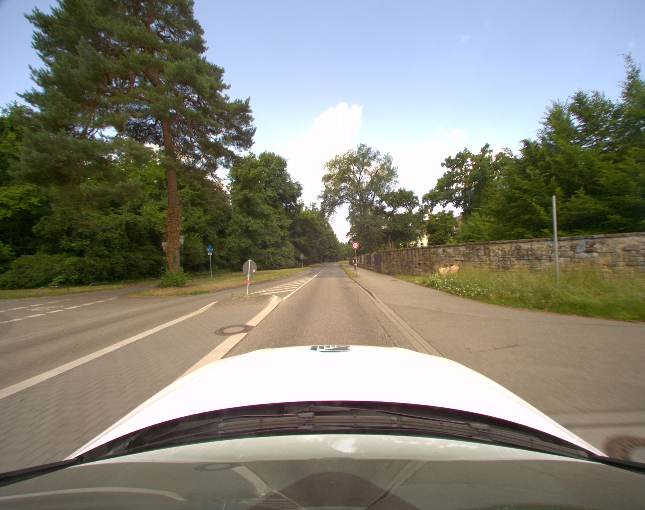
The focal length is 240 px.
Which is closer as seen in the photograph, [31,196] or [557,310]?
[557,310]

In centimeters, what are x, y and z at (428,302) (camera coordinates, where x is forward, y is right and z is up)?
(747, 316, -148)

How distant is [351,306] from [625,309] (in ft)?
19.5

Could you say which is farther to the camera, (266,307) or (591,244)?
(591,244)

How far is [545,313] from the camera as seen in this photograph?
5446mm

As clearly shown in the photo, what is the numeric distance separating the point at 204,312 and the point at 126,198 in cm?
807

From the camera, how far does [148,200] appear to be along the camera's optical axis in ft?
39.3

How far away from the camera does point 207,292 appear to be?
1415 centimetres

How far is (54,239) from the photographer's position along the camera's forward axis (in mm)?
17165

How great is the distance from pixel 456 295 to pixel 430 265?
6.89 metres

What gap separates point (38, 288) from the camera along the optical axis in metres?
16.4

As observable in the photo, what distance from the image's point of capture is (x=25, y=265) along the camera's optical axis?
53.3 feet

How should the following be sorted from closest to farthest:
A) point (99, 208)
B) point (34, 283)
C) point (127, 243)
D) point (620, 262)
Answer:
point (620, 262) < point (99, 208) < point (34, 283) < point (127, 243)

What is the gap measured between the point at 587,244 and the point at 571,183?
399 cm

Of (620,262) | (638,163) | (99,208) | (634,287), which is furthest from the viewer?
(99,208)

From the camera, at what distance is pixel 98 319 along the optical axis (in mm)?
7467

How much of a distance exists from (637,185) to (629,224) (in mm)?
1734

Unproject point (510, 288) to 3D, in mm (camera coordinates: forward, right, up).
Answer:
(6867, 5219, -995)

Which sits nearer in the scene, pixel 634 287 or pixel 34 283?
pixel 634 287

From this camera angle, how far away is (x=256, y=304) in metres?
7.80

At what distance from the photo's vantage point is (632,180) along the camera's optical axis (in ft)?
27.3

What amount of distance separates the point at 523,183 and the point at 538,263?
4.44m

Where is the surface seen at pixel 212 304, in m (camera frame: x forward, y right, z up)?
(8.04, -3.81, -1.67)
